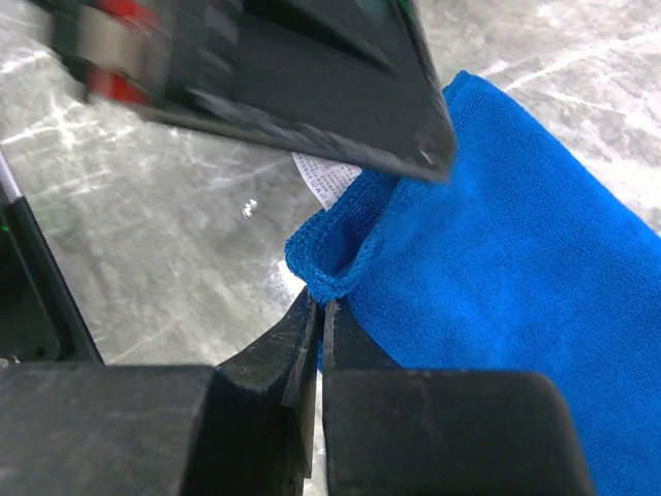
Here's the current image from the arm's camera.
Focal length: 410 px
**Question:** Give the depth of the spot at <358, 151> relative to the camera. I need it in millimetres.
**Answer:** Approximately 97 millimetres.

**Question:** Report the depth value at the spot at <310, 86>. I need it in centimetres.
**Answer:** The camera is 8.8 centimetres from the spot at <310, 86>.

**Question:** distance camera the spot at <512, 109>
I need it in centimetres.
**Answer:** Maybe 18.3 centimetres.

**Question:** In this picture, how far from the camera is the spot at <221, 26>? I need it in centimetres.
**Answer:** It's about 7.2 centimetres away.

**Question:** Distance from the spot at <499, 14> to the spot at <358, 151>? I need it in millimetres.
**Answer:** My estimate is 182 millimetres.

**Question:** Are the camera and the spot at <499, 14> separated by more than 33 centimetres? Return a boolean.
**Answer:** False

